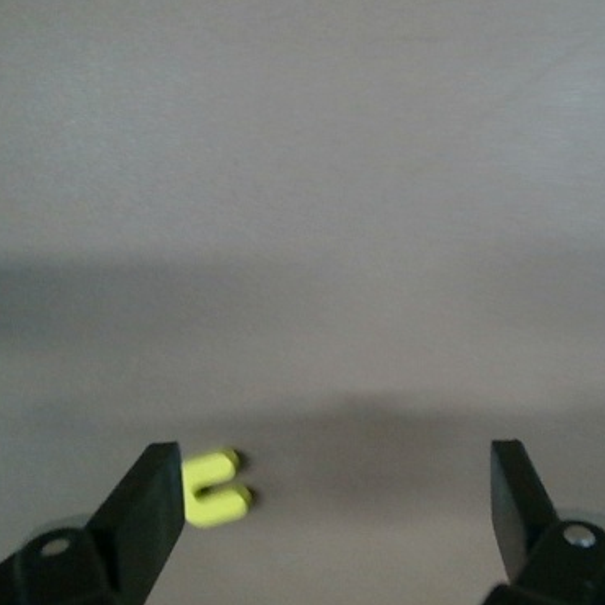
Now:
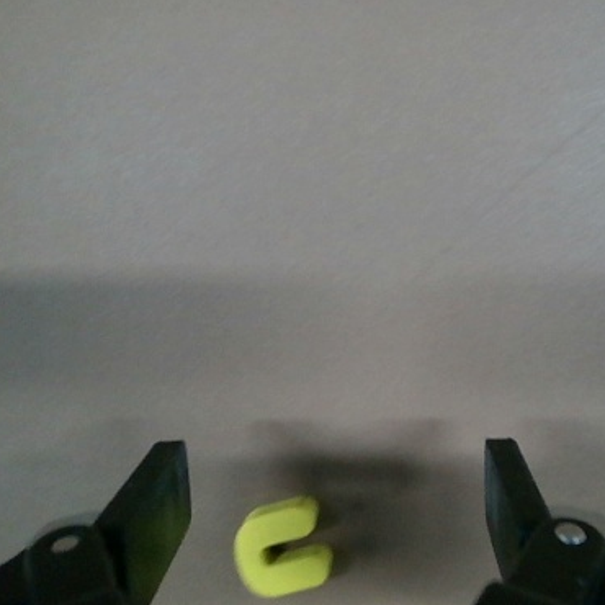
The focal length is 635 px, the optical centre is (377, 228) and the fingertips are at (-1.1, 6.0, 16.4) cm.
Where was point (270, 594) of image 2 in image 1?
[202, 524]
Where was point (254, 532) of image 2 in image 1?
[188, 477]
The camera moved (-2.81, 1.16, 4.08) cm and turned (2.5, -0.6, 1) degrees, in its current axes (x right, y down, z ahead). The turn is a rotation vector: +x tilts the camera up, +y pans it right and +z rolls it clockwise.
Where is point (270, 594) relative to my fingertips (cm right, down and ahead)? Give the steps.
In image 1: (202, 524)
Lens distortion: small
With the camera's turn undone = (202, 524) rotated by (-2.5, 0.6, -1) degrees = (211, 561)
Shift in x = 211 - 270 = -59 px
Pixels from centre = 211 - 377 = -166 px
Depth = (focal length · move right - pixels from centre · move ahead) / shift = (635 · (-2.81) - (-166) · 4.08) / (-59) = (-1784.35 - (-677.28)) / (-59) = -1107.07 / (-59) = 18.8 cm
Right of the camera = (x - centre x) · depth / focal length = (270 - 377) · 18.8 / 635 = -3.2 cm
Down from the camera = (y - centre y) · depth / focal length = (594 - 228) · 18.8 / 635 = 10.8 cm
From the fingertips = (right, down, depth) - fingertips = (-3.2, 10.8, 18.8) - (-1.1, 6.0, 16.4) = (-2.1, 4.8, 2.4) cm
Between the fingers? no
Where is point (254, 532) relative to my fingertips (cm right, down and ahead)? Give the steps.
In image 1: (188, 477)
Lens distortion: small
With the camera's turn undone = (188, 477) rotated by (-2.5, 0.6, -1) degrees = (196, 512)
Shift in x = 196 - 254 = -58 px
Pixels from centre = 196 - 377 = -181 px
Depth = (focal length · move right - pixels from centre · move ahead) / shift = (635 · (-2.81) - (-181) · 4.08) / (-58) = (-1784.35 - (-738.48)) / (-58) = -1045.87 / (-58) = 18.0 cm
Right of the camera = (x - centre x) · depth / focal length = (254 - 377) · 18.0 / 635 = -3.5 cm
Down from the camera = (y - centre y) · depth / focal length = (532 - 228) · 18.0 / 635 = 8.6 cm
From the fingertips = (right, down, depth) - fingertips = (-3.5, 8.6, 18.0) - (-1.1, 6.0, 16.4) = (-2.4, 2.6, 1.6) cm
Between the fingers? no
